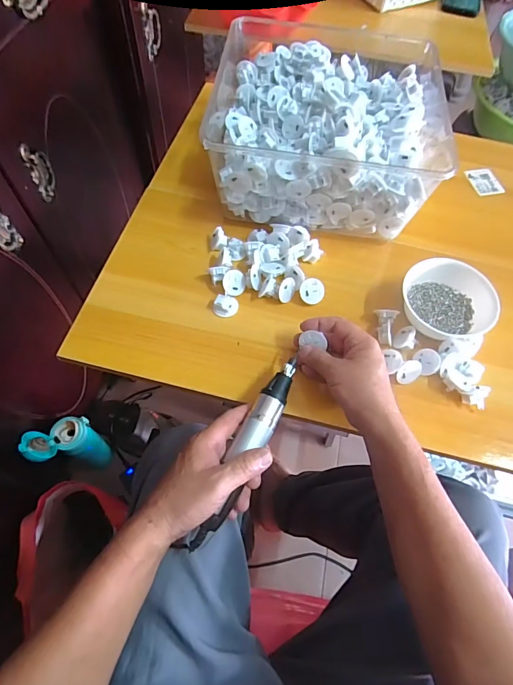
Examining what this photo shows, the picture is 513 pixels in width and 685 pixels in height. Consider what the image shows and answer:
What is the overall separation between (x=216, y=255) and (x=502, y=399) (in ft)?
1.325

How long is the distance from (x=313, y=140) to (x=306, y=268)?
162mm

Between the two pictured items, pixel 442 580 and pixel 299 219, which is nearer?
pixel 442 580

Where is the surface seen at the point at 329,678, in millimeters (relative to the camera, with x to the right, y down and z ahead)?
(78, 358, 426)

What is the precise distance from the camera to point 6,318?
0.617 metres

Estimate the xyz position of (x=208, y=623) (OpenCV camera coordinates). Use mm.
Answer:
(-48, 286, 407)

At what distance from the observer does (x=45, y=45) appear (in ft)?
1.698

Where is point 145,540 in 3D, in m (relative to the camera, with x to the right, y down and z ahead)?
(-0.096, 0.170, 0.343)

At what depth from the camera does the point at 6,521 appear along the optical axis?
0.671m

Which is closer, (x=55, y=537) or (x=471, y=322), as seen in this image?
(x=471, y=322)

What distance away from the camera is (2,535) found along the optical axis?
26.11 inches

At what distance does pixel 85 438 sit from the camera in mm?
746

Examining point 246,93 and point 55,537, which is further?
point 55,537

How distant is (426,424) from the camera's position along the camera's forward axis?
488 mm

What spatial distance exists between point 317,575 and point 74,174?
869 millimetres

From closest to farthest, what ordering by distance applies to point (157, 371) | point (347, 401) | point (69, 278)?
point (347, 401) → point (157, 371) → point (69, 278)

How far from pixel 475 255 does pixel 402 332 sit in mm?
218

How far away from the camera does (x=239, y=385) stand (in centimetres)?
47.4

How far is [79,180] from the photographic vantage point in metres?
0.664

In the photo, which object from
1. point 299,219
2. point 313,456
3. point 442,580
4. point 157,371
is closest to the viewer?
point 442,580

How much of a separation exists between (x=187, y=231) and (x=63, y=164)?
23.4cm

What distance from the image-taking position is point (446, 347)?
492 millimetres

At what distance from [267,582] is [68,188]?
2.651 ft
